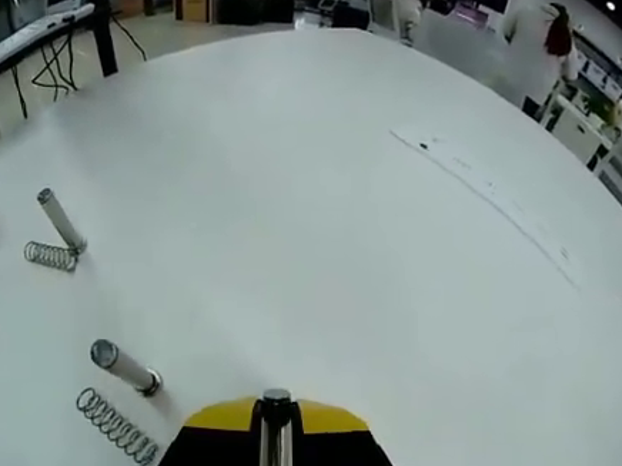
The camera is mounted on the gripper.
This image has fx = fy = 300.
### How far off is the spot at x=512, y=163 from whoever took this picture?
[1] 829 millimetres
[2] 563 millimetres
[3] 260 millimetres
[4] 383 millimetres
4

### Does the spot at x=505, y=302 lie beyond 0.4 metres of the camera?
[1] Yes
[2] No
2

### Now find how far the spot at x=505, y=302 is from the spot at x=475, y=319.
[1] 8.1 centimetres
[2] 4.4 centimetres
2

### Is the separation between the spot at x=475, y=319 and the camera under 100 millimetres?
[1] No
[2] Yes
1

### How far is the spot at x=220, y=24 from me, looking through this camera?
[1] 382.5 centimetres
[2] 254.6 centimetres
1

